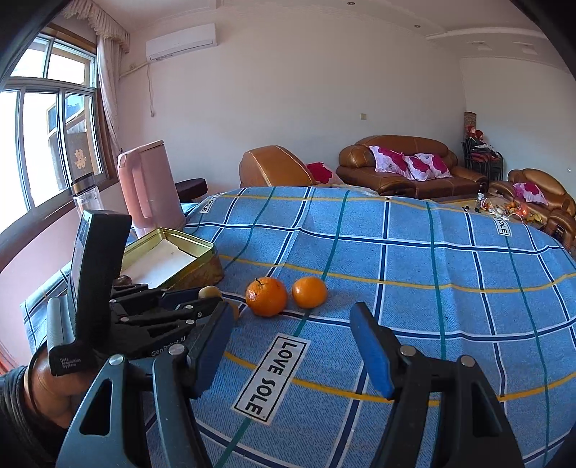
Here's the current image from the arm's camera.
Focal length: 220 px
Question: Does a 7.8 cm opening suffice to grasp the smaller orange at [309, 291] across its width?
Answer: yes

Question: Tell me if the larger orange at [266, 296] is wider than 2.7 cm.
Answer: yes

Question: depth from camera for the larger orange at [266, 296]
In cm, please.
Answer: about 23.3 cm

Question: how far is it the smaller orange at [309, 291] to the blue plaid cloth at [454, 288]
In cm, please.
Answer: about 19.2 cm

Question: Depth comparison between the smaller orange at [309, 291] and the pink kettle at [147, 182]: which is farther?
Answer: the pink kettle

